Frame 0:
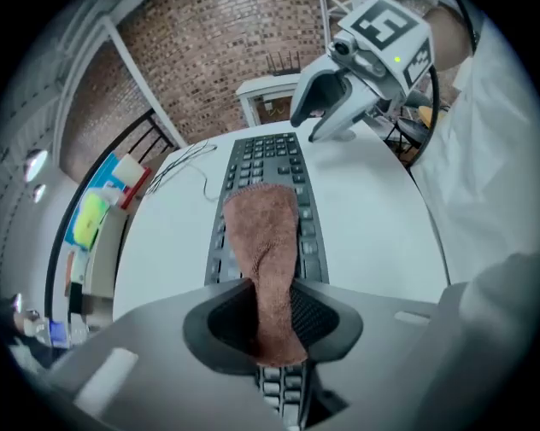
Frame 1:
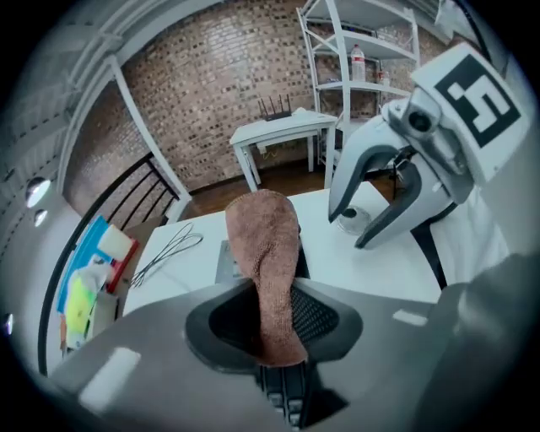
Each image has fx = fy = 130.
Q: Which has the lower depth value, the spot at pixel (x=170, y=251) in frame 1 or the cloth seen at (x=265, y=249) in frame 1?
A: It looks like the cloth seen at (x=265, y=249) in frame 1 is nearer.
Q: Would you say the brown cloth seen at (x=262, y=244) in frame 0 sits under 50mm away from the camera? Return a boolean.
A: False
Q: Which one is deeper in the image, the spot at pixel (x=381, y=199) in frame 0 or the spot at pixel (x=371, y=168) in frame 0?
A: The spot at pixel (x=371, y=168) in frame 0 sits farther back.
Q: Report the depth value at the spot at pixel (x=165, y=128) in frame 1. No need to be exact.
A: Roughly 1188mm.
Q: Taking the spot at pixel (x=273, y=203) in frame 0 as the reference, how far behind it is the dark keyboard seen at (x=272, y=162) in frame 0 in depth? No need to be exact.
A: It's 69mm deeper.
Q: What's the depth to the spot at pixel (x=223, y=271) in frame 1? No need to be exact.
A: It's about 162mm away.
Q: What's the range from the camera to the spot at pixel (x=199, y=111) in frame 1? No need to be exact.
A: Somewhere near 1155mm.
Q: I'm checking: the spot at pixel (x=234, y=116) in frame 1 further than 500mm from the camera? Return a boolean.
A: True
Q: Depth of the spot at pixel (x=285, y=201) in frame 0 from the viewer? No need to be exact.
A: Maybe 122mm.
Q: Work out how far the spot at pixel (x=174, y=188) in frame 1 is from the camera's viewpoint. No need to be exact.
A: Close to 1709mm.
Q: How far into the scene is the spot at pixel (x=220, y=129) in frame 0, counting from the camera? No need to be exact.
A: Close to 1562mm.
